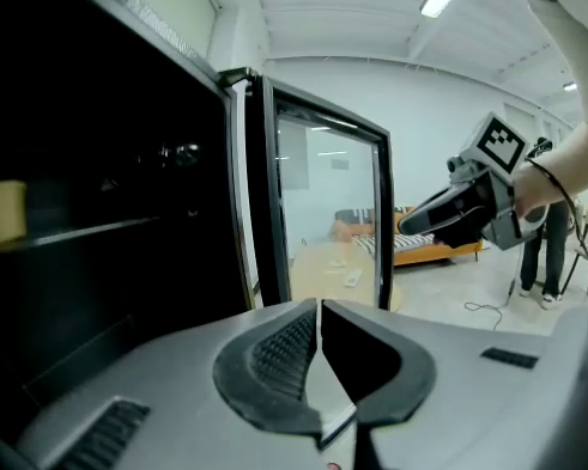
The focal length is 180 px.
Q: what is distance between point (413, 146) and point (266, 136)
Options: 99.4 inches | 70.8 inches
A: 99.4 inches
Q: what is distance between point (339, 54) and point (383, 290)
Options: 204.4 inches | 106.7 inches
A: 106.7 inches
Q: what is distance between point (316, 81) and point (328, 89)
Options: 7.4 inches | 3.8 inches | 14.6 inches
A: 7.4 inches
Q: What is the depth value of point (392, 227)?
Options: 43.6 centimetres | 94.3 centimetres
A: 43.6 centimetres
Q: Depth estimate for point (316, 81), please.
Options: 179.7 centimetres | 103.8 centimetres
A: 179.7 centimetres
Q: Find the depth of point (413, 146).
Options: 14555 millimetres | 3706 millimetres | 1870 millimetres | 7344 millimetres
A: 1870 millimetres
